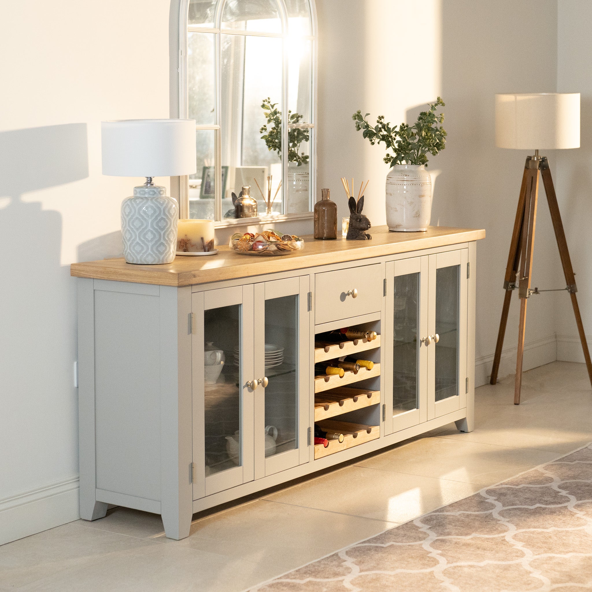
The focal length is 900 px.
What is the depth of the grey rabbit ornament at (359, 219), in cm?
389.1
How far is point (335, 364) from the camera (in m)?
3.74
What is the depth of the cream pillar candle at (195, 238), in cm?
332.6
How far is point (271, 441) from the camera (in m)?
3.37
